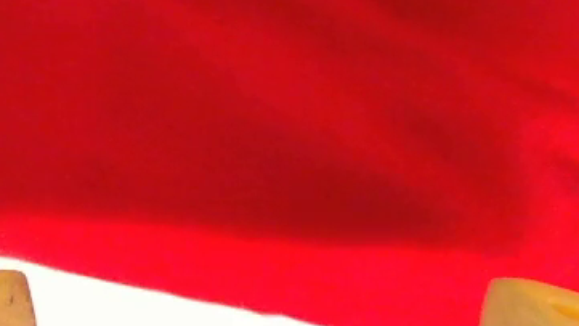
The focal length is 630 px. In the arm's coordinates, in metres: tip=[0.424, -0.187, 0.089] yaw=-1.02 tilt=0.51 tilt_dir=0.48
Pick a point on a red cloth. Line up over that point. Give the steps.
Red cloth: at (315, 2)
Where the gripper would land: (247, 227)
Gap right in the image ~ 0.016 m
Gap up in the image ~ 0.055 m
Image right, in the arm's axes = (cos(yaw), sin(yaw)) = (cos(-1.02), sin(-1.02)) = (0.523, -0.852)
Image up, in the arm's axes = (-sin(yaw), cos(yaw)) = (0.852, 0.523)
Move = gap right * image right + gap up * image up = 0.016 * (0.523, -0.852) + 0.055 * (0.852, 0.523) = (0.055, 0.015) m
Goal = tip + move = (0.424, -0.187) + (0.055, 0.015) = (0.479, -0.172) m
Length of the move = sqrt(0.055**2 + 0.015**2) = 0.057 m
Lined up before moving (within 0.02 m)? 0.057 >= 0.02, so no
